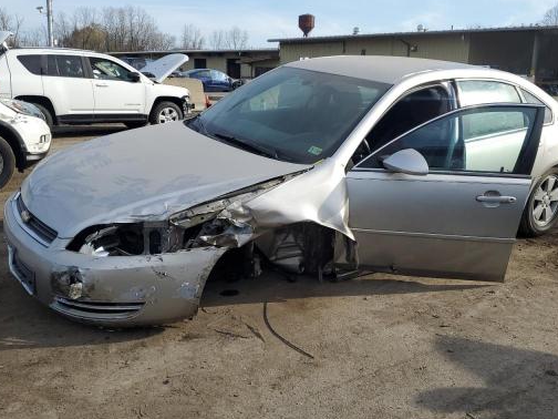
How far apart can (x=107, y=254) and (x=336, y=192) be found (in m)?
1.47

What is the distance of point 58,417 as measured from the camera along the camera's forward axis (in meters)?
2.76

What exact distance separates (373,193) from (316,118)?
82cm

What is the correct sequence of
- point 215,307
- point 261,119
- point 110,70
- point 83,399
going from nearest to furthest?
point 83,399 < point 215,307 < point 261,119 < point 110,70

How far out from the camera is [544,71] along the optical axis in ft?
143

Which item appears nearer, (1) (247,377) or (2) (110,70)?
(1) (247,377)

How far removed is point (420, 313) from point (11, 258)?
2695mm

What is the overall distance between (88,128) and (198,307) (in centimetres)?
1107

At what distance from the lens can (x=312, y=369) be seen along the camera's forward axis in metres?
3.22

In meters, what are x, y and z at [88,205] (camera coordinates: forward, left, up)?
(3.36, 1.09, 0.02)

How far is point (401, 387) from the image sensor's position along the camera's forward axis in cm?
307

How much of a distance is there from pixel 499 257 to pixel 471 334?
0.63m

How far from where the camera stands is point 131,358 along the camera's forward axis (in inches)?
128

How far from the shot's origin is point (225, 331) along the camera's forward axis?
11.7 feet

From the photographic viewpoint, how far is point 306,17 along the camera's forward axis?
49.5m

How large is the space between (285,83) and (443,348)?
259cm

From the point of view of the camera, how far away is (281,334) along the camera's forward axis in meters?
3.59

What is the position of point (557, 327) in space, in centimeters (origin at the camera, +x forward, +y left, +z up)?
(380, -187, -79)

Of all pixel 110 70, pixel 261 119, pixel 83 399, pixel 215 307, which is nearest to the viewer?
pixel 83 399

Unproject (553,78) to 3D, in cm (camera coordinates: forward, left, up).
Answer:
(4290, -2078, 996)

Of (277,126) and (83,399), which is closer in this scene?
(83,399)

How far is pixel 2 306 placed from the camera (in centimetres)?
382

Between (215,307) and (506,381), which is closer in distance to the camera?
(506,381)
